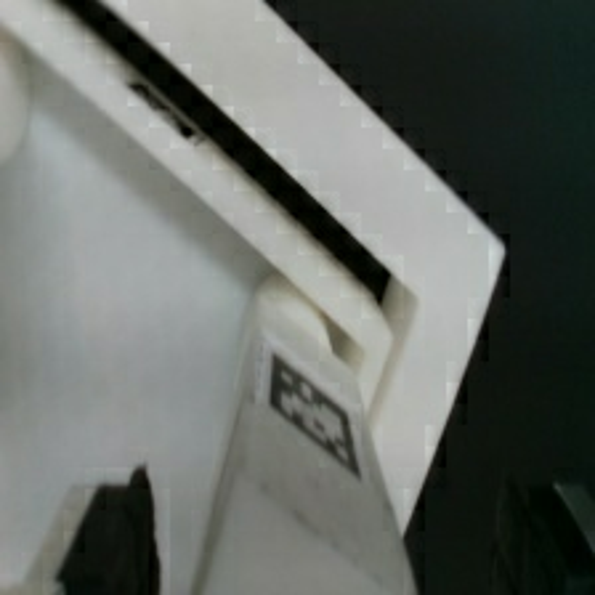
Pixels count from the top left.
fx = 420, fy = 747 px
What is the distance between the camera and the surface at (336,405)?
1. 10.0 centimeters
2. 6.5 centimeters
1
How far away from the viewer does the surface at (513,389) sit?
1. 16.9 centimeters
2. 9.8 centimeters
1
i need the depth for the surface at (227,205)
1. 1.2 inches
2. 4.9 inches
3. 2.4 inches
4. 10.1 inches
2
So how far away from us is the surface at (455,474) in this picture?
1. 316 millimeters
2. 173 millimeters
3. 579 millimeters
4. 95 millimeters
2
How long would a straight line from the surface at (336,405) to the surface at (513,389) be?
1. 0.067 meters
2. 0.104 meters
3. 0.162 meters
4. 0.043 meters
2
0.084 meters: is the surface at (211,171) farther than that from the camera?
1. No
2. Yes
2
